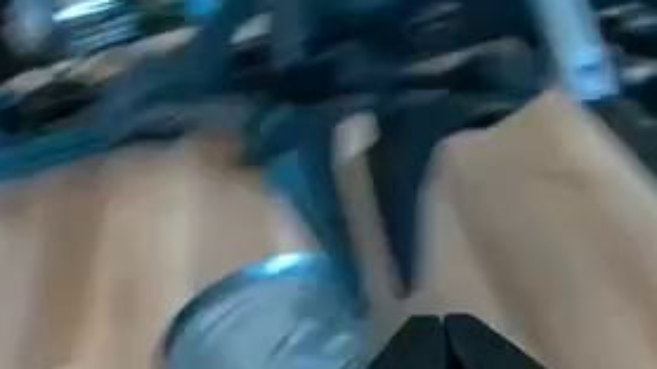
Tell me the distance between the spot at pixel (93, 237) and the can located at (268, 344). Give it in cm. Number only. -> 16.2
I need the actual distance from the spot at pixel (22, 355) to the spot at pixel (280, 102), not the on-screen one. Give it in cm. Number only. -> 18.2
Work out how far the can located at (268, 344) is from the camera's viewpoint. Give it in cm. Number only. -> 31.7
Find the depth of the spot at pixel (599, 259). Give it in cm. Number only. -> 32.4
